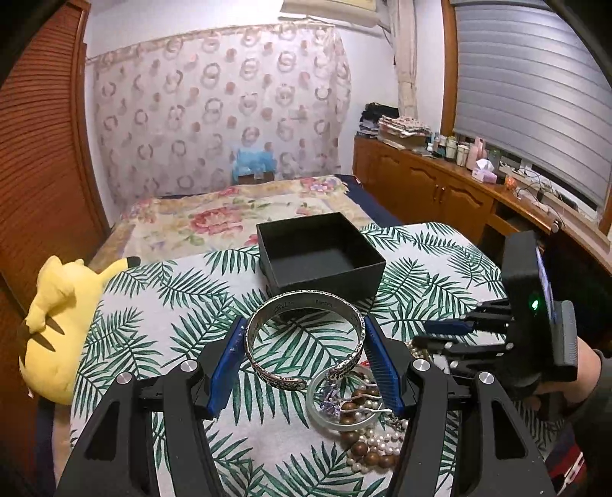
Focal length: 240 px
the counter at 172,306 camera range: 27.0 cm
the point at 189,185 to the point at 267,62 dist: 128.7 cm
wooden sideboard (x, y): 440,190
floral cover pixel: 230,217
